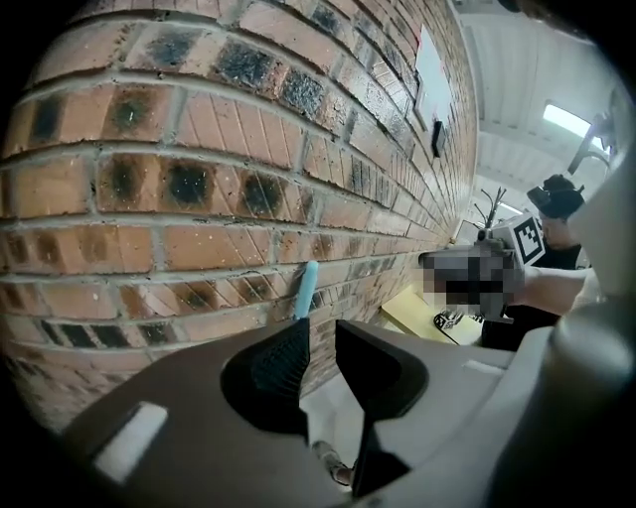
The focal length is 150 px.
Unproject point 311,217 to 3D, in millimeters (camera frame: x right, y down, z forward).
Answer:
(-11, -43, 195)

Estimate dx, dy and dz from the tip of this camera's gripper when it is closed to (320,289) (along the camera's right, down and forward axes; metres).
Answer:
(-0.007, 0.024, 0.177)

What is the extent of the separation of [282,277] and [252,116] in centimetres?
19.5

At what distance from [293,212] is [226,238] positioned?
0.08 m

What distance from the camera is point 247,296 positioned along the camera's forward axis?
18.7 centimetres

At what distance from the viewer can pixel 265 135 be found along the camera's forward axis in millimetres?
116

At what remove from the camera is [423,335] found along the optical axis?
20.54 inches

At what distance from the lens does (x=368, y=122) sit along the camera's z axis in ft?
0.56

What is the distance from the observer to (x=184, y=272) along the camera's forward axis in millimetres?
122

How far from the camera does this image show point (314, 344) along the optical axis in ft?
1.34

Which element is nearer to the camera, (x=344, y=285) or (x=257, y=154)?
(x=257, y=154)

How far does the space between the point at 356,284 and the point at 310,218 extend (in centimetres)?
24.9

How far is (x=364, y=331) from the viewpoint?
7.6 cm

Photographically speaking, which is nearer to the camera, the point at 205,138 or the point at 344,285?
the point at 205,138

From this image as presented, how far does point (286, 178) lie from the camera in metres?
0.15

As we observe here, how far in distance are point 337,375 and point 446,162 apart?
4.809ft

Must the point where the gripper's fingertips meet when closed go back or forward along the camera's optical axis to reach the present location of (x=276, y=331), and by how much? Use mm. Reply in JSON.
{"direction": "back", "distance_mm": 30}

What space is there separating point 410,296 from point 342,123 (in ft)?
3.23

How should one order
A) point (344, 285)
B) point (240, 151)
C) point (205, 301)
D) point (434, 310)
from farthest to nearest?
point (434, 310) > point (344, 285) > point (205, 301) > point (240, 151)

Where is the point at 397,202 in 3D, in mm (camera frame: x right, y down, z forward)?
(181, -111, 320)

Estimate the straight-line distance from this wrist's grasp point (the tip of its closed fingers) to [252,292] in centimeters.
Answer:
12.7

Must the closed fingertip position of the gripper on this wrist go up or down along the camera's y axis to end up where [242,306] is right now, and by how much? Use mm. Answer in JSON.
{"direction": "down", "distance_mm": 26}

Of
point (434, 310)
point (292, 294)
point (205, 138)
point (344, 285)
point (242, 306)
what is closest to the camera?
point (205, 138)

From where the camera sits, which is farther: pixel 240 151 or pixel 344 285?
pixel 344 285

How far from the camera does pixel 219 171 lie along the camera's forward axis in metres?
0.11

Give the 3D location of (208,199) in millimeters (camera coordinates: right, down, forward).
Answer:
(-100, -45, 113)
